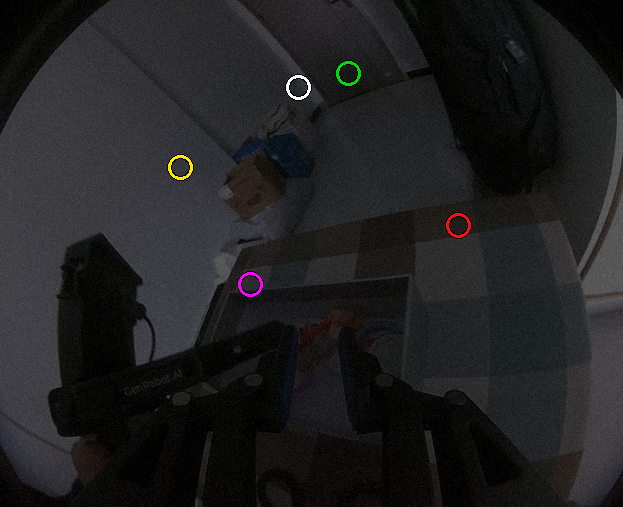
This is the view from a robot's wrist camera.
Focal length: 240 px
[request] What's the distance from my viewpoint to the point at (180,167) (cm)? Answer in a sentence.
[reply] The camera is separated from the point at (180,167) by 95.5cm.
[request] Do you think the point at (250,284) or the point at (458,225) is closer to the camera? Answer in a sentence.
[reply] Between the point at (250,284) and the point at (458,225), the one that comes first in depth is the point at (458,225).
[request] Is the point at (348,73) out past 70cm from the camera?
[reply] Yes.
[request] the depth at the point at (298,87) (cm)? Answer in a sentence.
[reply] The point at (298,87) lies at roughly 179.6cm from the camera.
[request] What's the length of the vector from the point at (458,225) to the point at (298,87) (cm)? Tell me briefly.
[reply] Straight-line distance, the point at (458,225) to the point at (298,87): 235.0cm.
